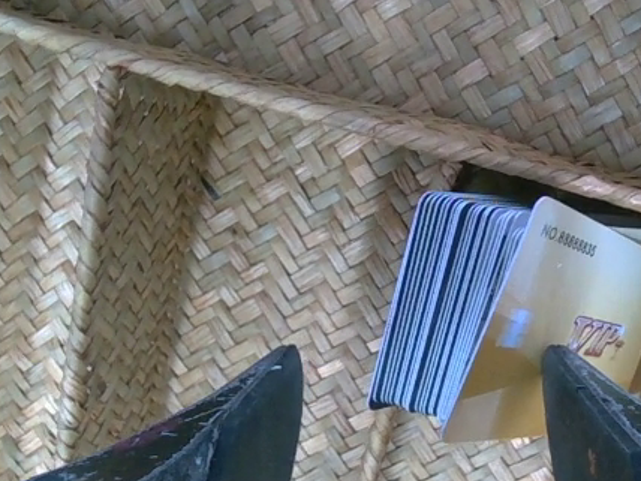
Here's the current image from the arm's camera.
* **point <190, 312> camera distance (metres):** 0.244
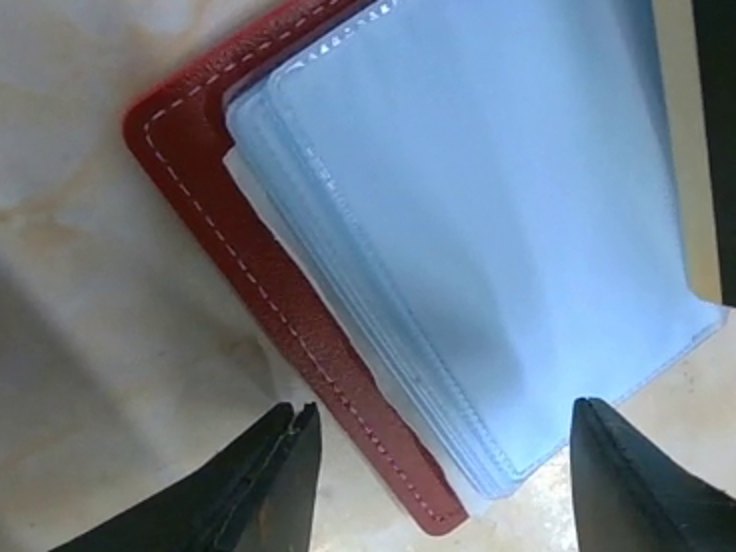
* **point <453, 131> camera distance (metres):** 0.133
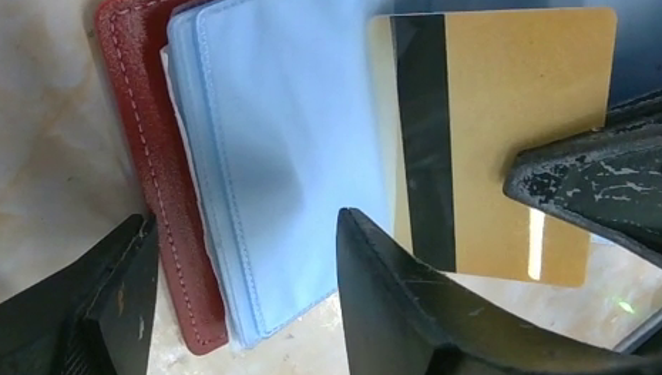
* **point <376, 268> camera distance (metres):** 0.107
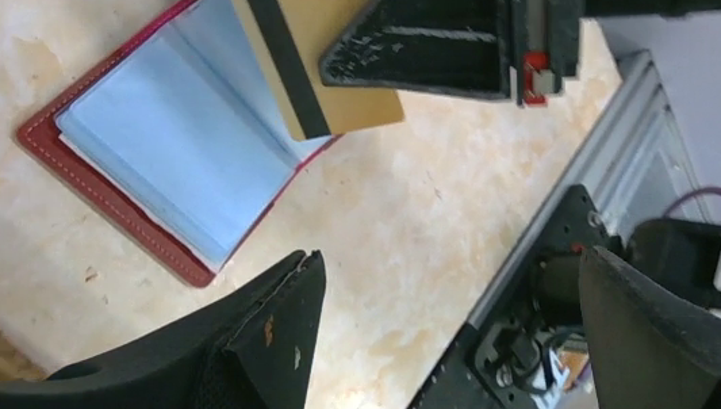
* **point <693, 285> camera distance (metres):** 0.334
